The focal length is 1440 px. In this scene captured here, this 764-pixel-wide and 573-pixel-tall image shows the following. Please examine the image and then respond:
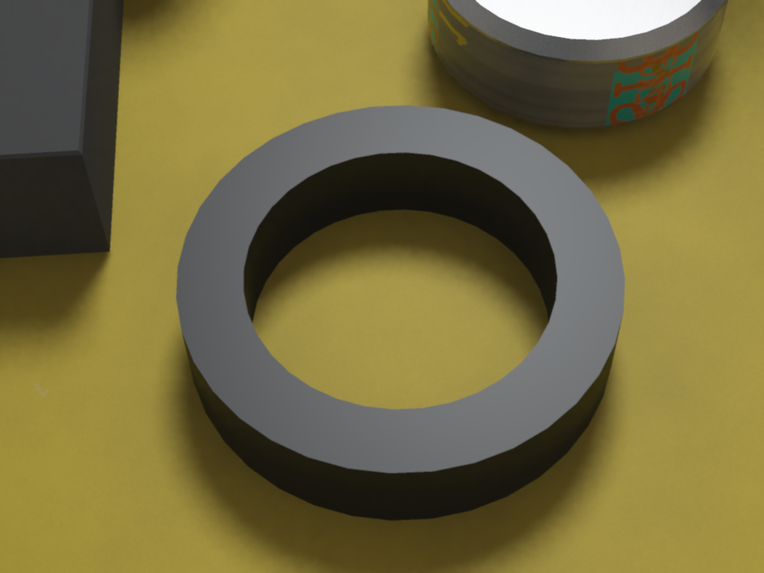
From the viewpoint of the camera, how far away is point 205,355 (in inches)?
13.22

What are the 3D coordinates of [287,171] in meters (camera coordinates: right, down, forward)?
(-0.024, -0.029, 0.367)

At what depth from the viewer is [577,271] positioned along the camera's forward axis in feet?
1.141

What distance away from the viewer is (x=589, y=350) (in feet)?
1.099

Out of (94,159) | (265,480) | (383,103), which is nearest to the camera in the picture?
(265,480)

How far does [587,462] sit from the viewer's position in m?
0.345

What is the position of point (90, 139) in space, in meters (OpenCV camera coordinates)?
(-0.073, -0.037, 0.363)

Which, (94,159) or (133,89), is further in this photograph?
(133,89)

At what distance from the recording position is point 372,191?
1.253 feet

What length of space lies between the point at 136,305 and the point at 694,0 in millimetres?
168

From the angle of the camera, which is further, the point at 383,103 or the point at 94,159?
the point at 383,103

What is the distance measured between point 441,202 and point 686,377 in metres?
0.079

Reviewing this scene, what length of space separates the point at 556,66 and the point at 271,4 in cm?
10.0

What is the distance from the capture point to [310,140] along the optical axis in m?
0.373

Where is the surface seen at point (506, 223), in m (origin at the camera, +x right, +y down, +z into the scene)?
(0.033, -0.016, 0.374)

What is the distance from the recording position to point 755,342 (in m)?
0.364

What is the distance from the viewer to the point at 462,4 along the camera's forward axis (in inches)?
15.27

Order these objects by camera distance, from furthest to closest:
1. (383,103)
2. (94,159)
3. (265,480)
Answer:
1. (383,103)
2. (94,159)
3. (265,480)

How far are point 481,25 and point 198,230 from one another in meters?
0.095

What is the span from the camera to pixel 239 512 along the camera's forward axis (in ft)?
1.113

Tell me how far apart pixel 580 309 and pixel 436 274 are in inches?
1.93

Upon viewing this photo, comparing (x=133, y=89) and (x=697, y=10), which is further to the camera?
(x=133, y=89)

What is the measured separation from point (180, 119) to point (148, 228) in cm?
3.9
